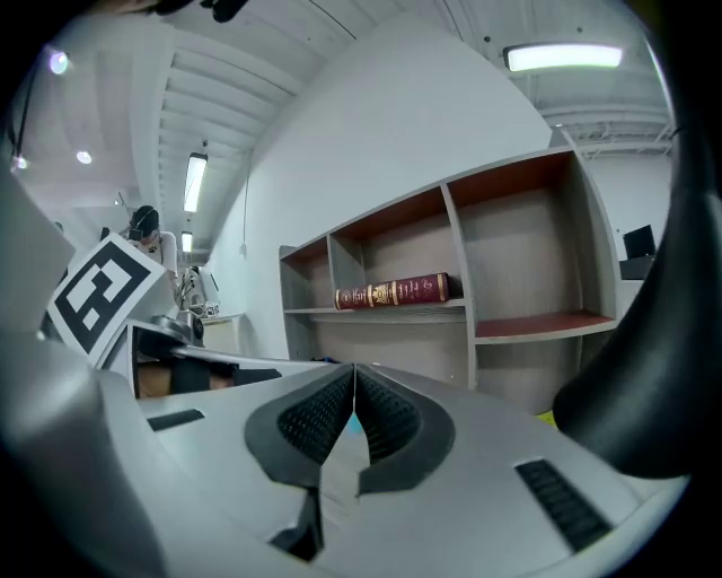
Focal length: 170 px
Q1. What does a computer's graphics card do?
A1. It processes and produces the images that are shown on a display.

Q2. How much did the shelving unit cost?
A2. Can't tell from the photo.

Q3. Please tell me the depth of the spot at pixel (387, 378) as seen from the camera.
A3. 8.6 centimeters

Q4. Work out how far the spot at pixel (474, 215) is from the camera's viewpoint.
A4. 33.1 centimeters

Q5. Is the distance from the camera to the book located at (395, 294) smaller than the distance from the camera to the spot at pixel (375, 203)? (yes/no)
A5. yes

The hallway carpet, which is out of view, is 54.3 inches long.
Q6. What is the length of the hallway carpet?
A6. 54.3 inches

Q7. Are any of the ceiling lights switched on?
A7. Yes, several lights overhead are glowing.

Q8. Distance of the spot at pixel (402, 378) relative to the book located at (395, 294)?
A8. 20.7 centimeters

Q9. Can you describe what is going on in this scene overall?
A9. A wide fisheye view shows a gripper with dark, textured fingers in front of a shelving unit that is mostly empty. The room has white walls, a white ceiling and long bright lights. On the left there is a tag with a black and white pattern, and a person farther back.

